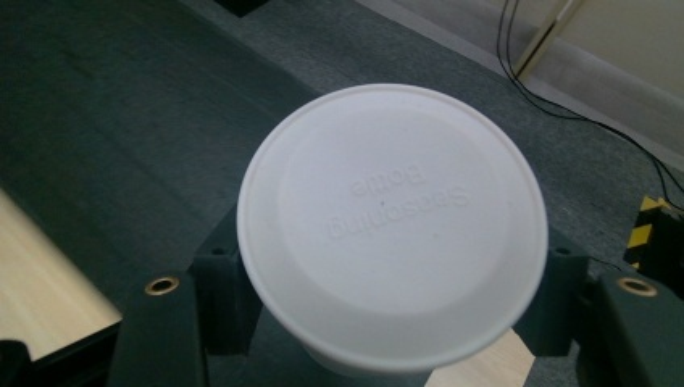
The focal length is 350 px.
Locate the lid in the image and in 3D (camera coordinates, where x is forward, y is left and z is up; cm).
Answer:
(392, 212), at (7.0, -1.0, -0.4)

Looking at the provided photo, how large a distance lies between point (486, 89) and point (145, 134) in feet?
4.639

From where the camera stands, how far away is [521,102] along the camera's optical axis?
152.2 centimetres

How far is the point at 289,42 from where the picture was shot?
5.067 ft

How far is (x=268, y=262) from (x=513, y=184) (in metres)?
0.053

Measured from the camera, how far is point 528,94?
154.7 centimetres

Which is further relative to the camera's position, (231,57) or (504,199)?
(231,57)

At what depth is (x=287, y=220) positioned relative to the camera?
0.070 metres

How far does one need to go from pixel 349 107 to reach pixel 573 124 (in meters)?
1.747

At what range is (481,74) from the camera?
5.168 ft

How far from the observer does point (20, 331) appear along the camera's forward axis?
1.337ft

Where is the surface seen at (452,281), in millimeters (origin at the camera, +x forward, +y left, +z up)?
(64, -21, -16)

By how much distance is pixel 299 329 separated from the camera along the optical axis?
0.060 meters

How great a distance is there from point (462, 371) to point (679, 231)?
1327mm

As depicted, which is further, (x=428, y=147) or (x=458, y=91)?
(x=458, y=91)

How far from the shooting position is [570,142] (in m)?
1.439

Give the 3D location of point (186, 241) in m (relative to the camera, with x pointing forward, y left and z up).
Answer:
(0.478, 0.211, -0.064)
